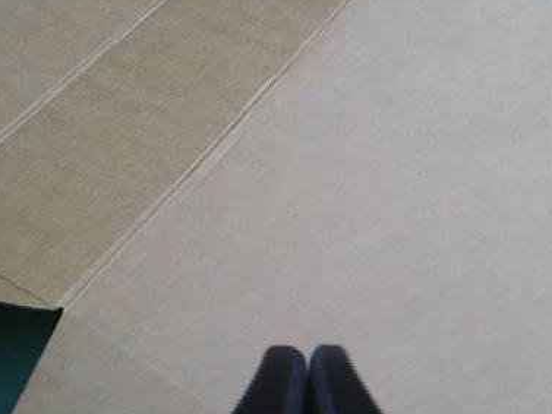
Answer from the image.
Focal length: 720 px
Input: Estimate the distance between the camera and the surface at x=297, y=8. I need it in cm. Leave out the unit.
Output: 39.7
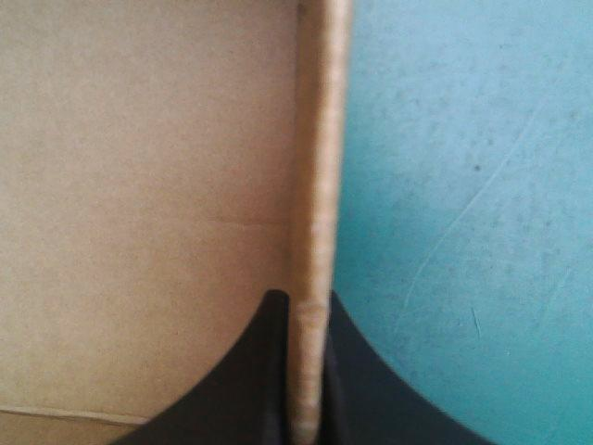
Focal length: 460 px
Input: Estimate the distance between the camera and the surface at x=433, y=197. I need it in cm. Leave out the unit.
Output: 15.7
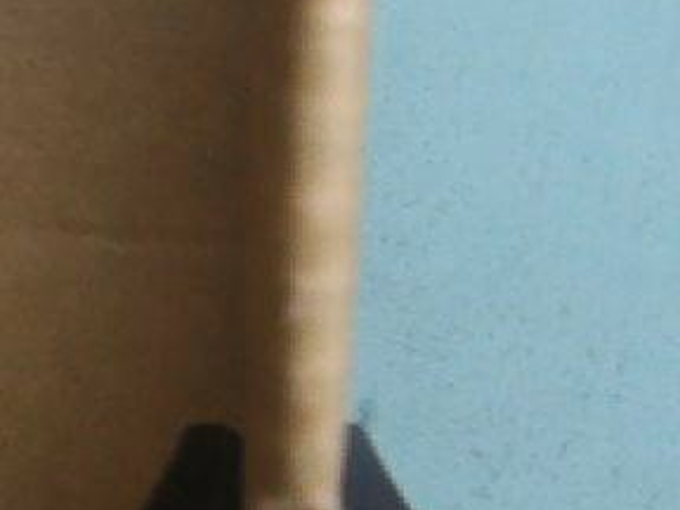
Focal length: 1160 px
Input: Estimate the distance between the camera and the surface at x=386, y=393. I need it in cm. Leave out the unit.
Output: 38.6
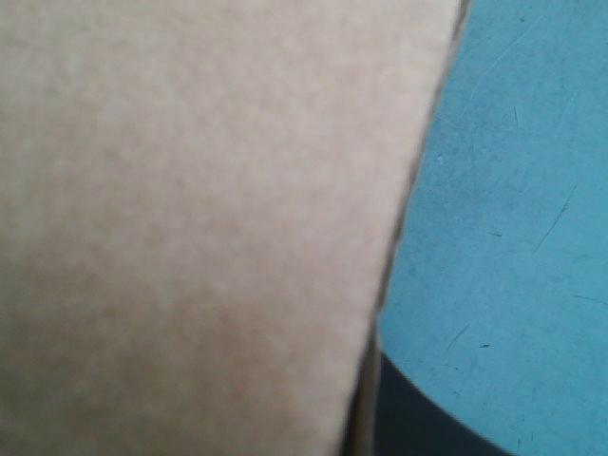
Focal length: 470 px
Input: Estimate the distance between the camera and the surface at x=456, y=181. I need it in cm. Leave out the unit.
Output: 24.4
